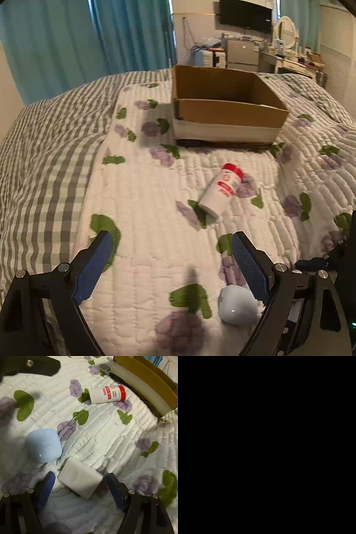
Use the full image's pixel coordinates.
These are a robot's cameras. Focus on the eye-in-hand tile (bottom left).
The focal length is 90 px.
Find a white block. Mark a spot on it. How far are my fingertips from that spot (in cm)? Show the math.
Where the fingertips would meet: pixel (82, 474), depth ≈ 12.9 cm
White block: pixel (80, 478), depth ≈ 11.1 cm
Ahead = object depth - fingertip depth = 11.1 - 12.9 = -1.8 cm
Right of the fingertips ≈ -0.3 cm
Down from the fingertips ≈ -0.1 cm
Total distance = sqrt(ahead^2 + right^2 + down^2) = sqrt((-1.8)^2 + (-0.3)^2 + (-0.1)^2) = 1.8 cm
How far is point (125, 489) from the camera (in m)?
0.075
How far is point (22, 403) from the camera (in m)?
0.089
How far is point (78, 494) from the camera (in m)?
0.114
